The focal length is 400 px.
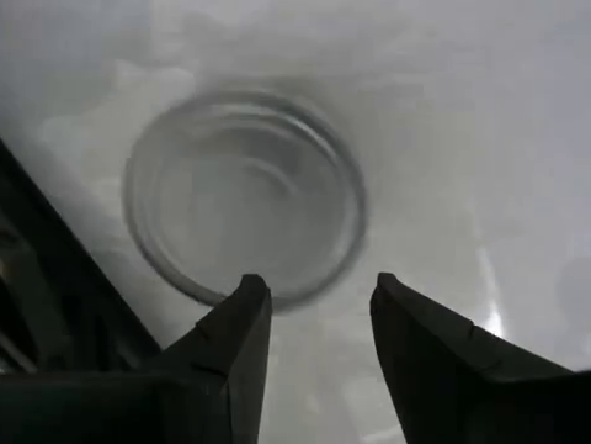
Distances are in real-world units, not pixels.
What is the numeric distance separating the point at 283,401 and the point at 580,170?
21.1 centimetres

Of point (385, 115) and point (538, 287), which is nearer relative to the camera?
point (385, 115)

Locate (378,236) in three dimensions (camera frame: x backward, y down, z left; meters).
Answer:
(-0.200, 0.007, -0.041)

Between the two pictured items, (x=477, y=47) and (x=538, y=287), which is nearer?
(x=477, y=47)

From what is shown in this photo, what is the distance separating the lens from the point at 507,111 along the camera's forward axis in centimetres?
17.0

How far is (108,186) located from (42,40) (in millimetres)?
67

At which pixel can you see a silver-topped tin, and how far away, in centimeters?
[244, 199], 19.3 centimeters

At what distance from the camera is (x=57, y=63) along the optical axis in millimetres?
165

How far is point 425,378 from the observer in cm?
7.4

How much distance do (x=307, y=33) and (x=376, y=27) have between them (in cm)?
2.7

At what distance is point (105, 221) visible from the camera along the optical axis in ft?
0.659

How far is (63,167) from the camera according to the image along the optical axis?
0.187 m

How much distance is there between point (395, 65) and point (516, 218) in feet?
0.311

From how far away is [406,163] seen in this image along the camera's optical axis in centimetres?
18.2

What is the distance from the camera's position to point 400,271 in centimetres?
21.1

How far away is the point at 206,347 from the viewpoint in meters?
0.065

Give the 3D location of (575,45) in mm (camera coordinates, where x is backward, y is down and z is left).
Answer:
(-157, -68, -108)
